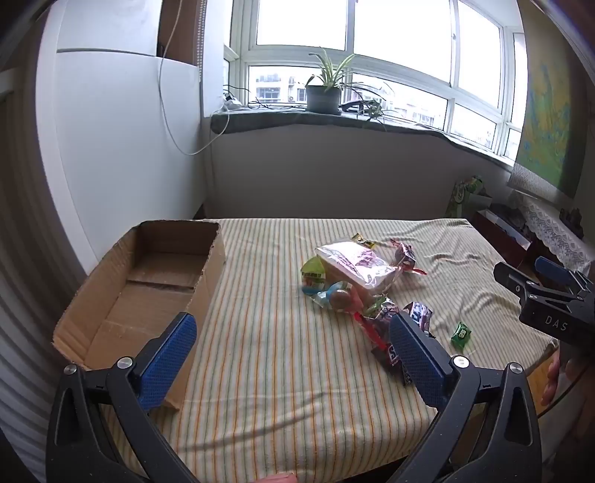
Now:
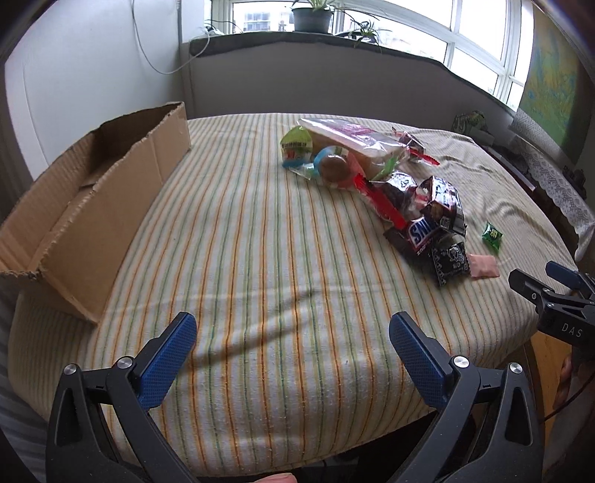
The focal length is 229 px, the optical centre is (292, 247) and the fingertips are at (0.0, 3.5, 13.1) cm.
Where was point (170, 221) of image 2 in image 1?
[223, 340]
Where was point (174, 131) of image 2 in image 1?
[216, 256]
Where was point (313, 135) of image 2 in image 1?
[326, 266]
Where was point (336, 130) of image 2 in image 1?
[344, 262]
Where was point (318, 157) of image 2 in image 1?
[329, 290]
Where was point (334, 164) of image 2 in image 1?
[341, 298]
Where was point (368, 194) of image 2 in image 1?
[363, 325]
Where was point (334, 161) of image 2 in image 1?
[341, 295]
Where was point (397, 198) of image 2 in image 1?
[381, 329]
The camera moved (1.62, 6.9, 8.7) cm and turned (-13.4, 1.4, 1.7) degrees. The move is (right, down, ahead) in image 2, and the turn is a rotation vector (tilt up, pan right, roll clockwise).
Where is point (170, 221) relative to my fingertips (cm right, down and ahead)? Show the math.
Same point in image 1: (223, 340)
Lens distortion: too large to triangulate
Estimated depth ≈ 15.8 cm
Right of the camera ≈ -9.5 cm
Down from the camera ≈ -2.0 cm
From the fingertips = (right, down, depth) − fingertips = (-9.5, -2.0, 15.8) − (0.0, 3.5, 13.1) = (-9.5, -5.5, 2.7) cm
Would the fingertips close on that exact spot? no
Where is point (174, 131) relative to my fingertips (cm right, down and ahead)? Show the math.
Same point in image 1: (216, 256)
Lens distortion: too large to triangulate
Estimated depth ≈ 20.4 cm
Right of the camera ≈ -13.0 cm
Down from the camera ≈ -12.8 cm
From the fingertips = (right, down, depth) − fingertips = (-13.0, -12.8, 20.4) − (0.0, 3.5, 13.1) = (-13.0, -16.3, 7.3) cm
Would the fingertips close on that exact spot? no
